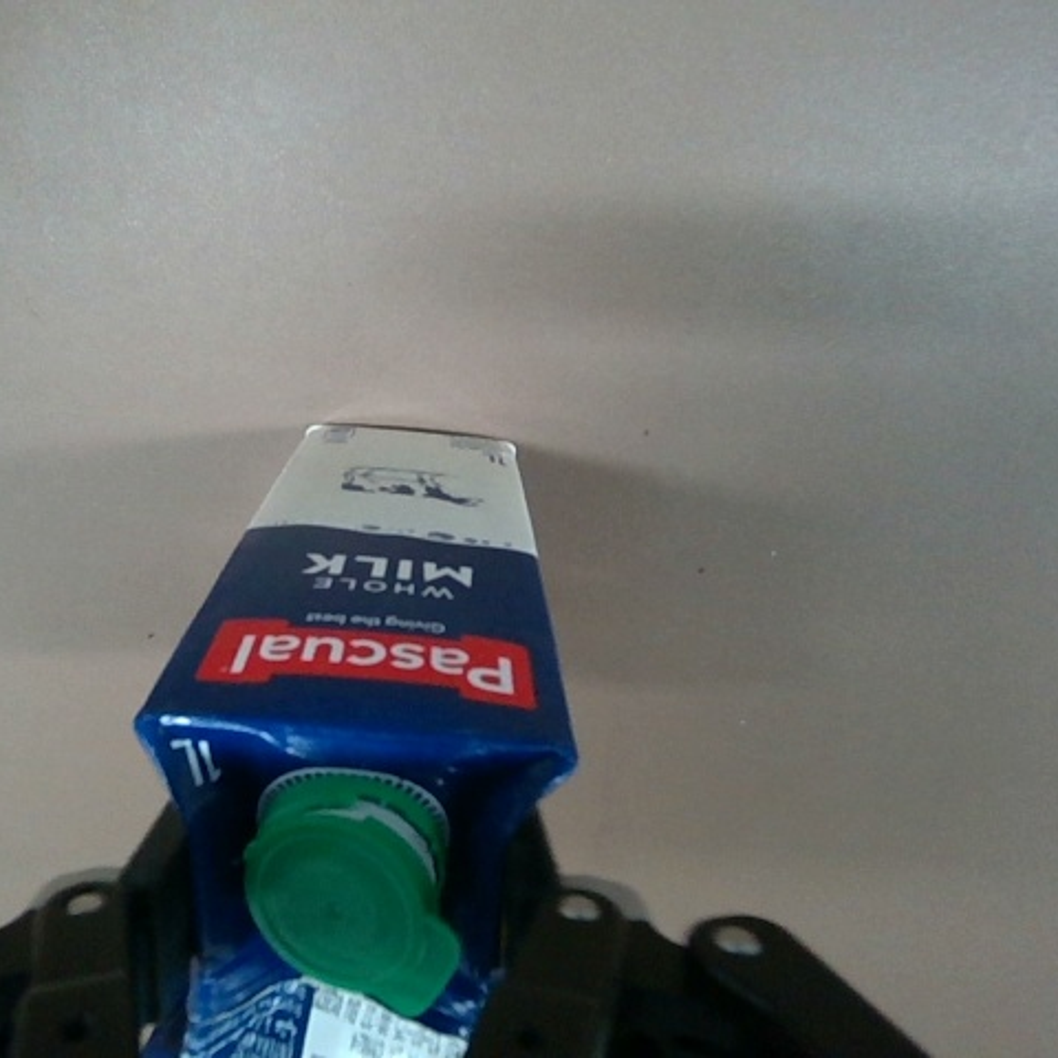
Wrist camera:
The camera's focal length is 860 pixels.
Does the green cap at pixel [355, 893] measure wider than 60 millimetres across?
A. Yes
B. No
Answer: B.
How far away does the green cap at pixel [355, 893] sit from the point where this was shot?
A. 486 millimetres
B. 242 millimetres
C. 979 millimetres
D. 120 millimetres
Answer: D.
